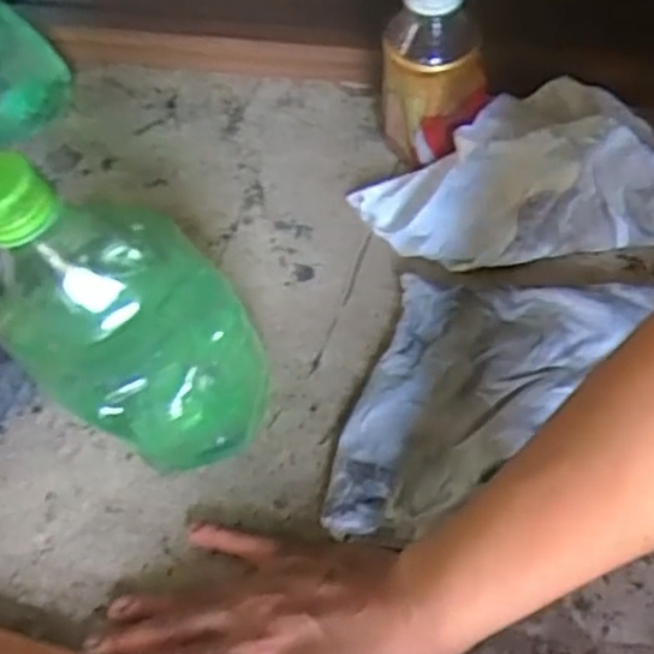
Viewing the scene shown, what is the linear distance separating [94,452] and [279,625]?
0.532 ft

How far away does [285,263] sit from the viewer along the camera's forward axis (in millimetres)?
504

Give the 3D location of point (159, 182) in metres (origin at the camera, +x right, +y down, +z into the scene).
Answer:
(-0.113, -0.099, 0.555)

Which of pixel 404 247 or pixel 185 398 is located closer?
pixel 185 398

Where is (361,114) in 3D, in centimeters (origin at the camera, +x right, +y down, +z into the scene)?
(2.4, -14.9, 56.1)

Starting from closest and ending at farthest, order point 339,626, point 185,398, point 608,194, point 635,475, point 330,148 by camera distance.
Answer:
1. point 635,475
2. point 339,626
3. point 185,398
4. point 608,194
5. point 330,148

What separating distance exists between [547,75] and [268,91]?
20.2 cm

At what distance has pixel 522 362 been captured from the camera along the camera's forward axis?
0.428 meters

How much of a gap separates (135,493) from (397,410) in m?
0.146

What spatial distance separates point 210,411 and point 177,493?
2.18 inches

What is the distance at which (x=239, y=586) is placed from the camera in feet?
1.231

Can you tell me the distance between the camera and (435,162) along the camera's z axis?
19.82 inches

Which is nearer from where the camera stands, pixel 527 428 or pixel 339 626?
pixel 339 626

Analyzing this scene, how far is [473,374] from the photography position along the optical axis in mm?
425

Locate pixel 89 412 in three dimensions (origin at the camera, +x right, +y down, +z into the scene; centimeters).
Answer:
(-11.4, 4.1, 39.6)

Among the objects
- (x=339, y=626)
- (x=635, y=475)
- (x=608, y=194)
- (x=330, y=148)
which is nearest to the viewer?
(x=635, y=475)

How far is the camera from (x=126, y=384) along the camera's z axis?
389 mm

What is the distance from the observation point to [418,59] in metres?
0.449

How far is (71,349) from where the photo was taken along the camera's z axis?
0.370 m

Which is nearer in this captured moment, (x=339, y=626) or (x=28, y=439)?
(x=339, y=626)

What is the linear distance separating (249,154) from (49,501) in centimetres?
26.0

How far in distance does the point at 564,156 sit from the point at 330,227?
0.498 feet

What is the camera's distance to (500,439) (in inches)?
15.76
